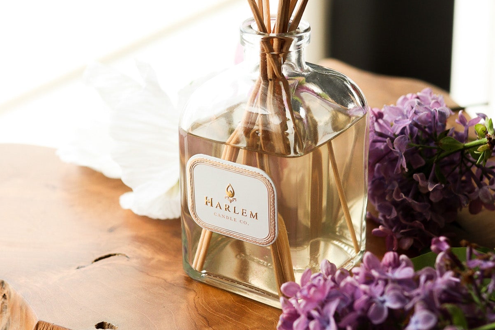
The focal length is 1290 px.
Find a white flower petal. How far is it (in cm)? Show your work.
Pixel: (133, 139)
Opposite edges: (113, 68), (157, 217)
Size in pixels = sqrt((157 - 113)**2 + (217 - 68)**2) = 155 px
Actual size ~ 7.5 cm
Distance = focal length * actual size / size in pixels = 1290 * 7.5 / 155 = 62.4 cm
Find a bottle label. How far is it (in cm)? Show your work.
Pixel: (232, 199)
Opposite edges: (186, 166), (277, 231)
Size in pixels = sqrt((277 - 186)**2 + (231 - 166)**2) = 112 px
Actual size ~ 4.7 cm
Distance = focal length * actual size / size in pixels = 1290 * 4.7 / 112 = 54.1 cm
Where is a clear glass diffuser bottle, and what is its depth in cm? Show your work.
Pixel: (272, 169)
Opposite edges: (255, 297), (290, 32)
Size in pixels = sqrt((290 - 255)**2 + (297 - 32)**2) = 267 px
Actual size ~ 11.3 cm
Distance = focal length * actual size / size in pixels = 1290 * 11.3 / 267 = 54.6 cm
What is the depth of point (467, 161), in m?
0.564
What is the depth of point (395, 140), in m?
0.560
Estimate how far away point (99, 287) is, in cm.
58.0
